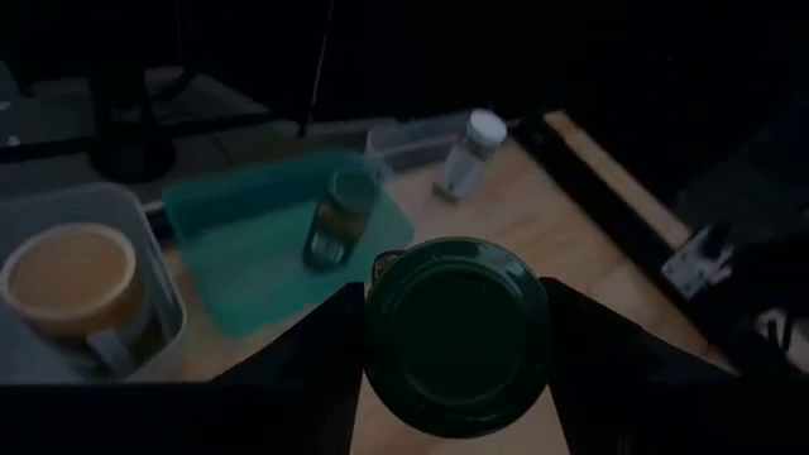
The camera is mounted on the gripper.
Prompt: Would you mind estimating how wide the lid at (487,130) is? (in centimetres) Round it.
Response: About 4 cm.

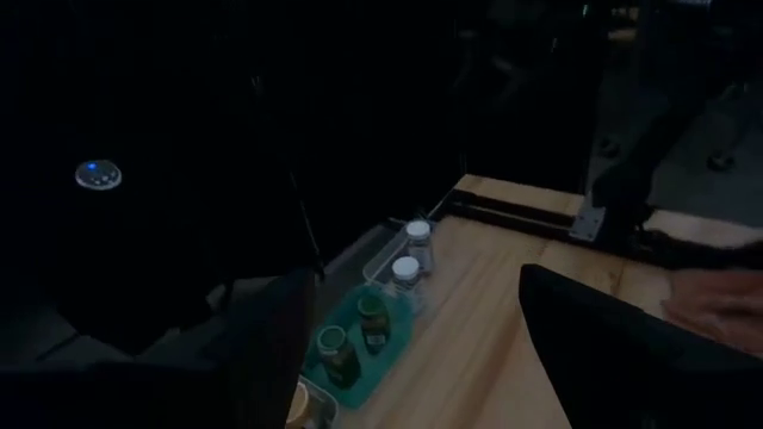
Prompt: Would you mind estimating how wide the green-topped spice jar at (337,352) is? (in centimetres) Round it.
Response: About 5 cm.

